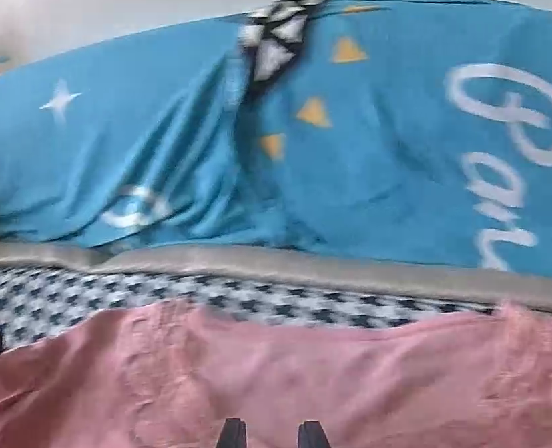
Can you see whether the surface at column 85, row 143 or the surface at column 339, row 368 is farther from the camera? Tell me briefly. The surface at column 85, row 143 is more distant.
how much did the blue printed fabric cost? The photo doesn't show a price, so I can't tell what the blue fabric cost.
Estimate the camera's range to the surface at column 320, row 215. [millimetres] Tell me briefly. I'd estimate 342 mm.
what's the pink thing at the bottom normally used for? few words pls wearing as clothing
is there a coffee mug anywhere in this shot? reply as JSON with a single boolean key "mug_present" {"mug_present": false}
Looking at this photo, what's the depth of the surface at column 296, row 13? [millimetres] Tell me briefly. The surface at column 296, row 13 sits about 332 mm away.
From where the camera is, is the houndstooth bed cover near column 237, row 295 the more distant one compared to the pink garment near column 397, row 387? yes
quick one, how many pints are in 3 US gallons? There are 24 US pints in 3 US gallons.
